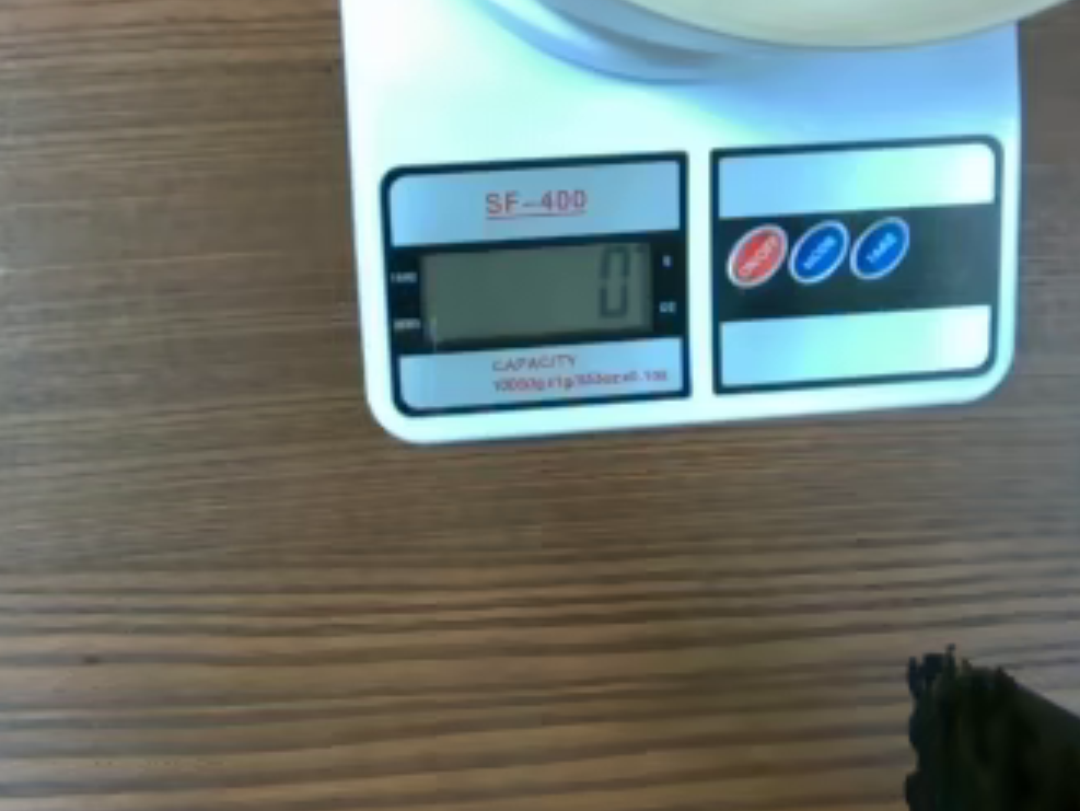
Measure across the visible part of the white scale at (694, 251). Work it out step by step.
Actual size ≈ 15.0 cm
Edge pixels: (349, 97), (1015, 58)
Size in pixels = sqrt((1015 - 349)^2 + (97 - 58)^2) = 667 px
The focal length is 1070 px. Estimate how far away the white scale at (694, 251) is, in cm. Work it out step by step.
Depth = focal length * actual size / size in pixels = 1070 * 15.0 / 667 = 24.1 cm
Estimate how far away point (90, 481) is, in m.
0.252
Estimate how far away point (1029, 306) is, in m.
0.265
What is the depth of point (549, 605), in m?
0.261
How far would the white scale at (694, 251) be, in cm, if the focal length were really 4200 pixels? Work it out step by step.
Depth = focal length * actual size / size in pixels = 4200 * 15.0 / 667 = 94.5 cm
